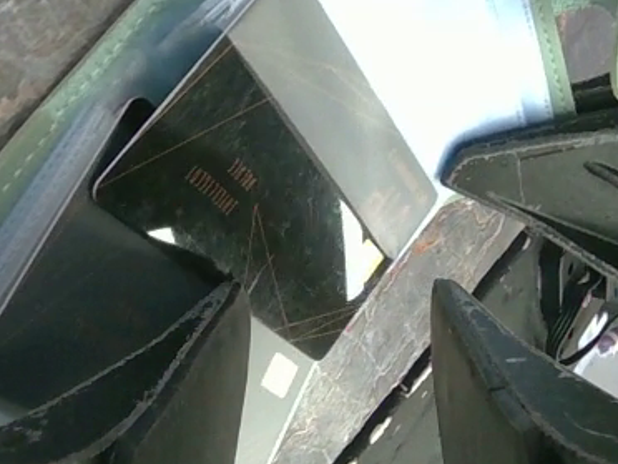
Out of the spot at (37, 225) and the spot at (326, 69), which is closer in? the spot at (37, 225)
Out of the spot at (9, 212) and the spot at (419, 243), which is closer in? the spot at (9, 212)
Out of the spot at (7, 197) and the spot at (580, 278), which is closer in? the spot at (7, 197)
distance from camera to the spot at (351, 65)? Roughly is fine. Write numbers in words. six inches
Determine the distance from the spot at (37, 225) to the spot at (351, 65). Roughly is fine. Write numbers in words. three inches
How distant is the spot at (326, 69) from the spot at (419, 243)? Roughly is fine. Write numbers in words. four inches
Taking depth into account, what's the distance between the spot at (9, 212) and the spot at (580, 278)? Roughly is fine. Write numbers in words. eleven inches
